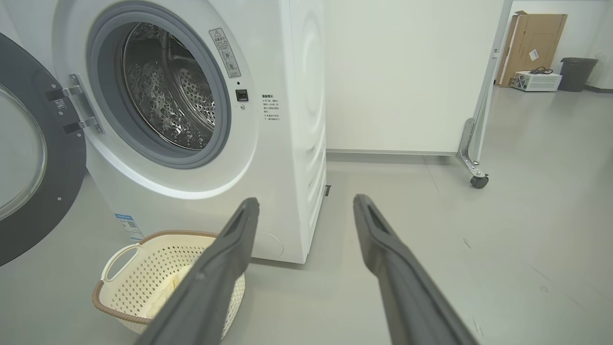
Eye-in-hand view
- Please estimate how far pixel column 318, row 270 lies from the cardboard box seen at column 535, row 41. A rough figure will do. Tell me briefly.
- About 3180 millimeters apart.
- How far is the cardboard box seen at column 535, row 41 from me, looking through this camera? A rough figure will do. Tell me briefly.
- Roughly 2279 millimeters from the viewpoint.
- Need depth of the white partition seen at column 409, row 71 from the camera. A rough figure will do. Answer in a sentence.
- The camera is 954 millimeters from the white partition seen at column 409, row 71.
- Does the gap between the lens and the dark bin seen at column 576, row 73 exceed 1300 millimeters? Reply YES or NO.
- YES
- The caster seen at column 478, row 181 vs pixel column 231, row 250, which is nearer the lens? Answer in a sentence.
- It looks like pixel column 231, row 250 is nearer.
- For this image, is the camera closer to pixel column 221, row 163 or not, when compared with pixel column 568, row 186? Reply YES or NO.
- YES
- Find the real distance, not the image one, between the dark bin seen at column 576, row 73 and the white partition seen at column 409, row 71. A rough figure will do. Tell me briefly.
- Looks like 2732 millimeters.
